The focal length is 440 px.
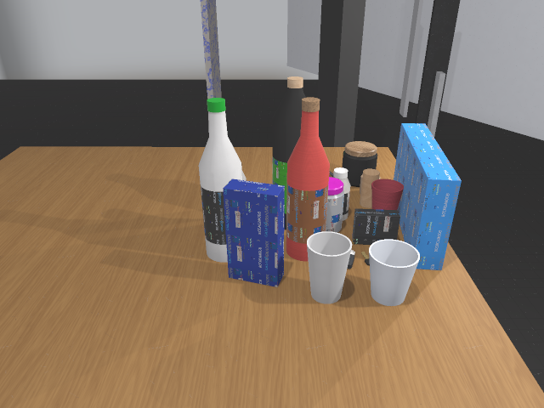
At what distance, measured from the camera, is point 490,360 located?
0.616 meters

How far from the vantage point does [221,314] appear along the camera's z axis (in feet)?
2.310

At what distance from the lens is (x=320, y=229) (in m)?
0.809

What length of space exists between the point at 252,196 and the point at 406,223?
357 mm

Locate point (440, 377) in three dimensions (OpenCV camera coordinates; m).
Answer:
(0.231, 0.237, 0.591)

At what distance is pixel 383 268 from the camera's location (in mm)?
678

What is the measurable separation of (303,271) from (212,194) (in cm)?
21.8

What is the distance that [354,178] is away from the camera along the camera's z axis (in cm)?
110.4

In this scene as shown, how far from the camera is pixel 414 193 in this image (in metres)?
0.820

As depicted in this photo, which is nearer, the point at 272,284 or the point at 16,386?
the point at 16,386

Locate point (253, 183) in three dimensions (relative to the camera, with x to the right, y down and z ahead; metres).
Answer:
(-0.030, -0.034, 0.719)

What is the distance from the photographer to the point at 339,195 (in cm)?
87.4

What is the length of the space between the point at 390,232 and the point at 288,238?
0.206 m

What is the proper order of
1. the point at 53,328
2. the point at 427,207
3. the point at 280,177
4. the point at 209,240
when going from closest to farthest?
the point at 53,328 < the point at 427,207 < the point at 209,240 < the point at 280,177

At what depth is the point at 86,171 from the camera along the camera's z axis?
1214 millimetres

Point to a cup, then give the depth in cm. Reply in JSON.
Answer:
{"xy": [389, 277], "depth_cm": 68.3}

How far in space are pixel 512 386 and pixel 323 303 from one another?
288mm

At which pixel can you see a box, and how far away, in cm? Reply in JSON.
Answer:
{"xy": [254, 231], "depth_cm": 72.4}

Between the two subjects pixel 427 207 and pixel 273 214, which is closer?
pixel 273 214
